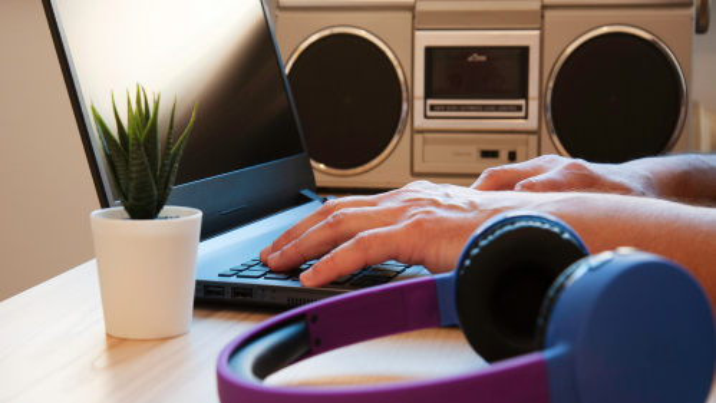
> How far into the scene is pixel (x=386, y=324), counting from the camera?
1: 10 centimeters
2: 47 centimeters
3: 22 centimeters
4: 100 centimeters
2
> Could you check if the white ceramic pot is closer to the camera than 100 centimeters?
1: Yes
2: No
1
> What's the z-distance of pixel (x=597, y=204) from the camera?
1: 117 centimeters
2: 59 centimeters
2
> How much distance separates the camera from the aloe plant at (x=142, y=155)?
1: 53 centimeters
2: 93 centimeters
1
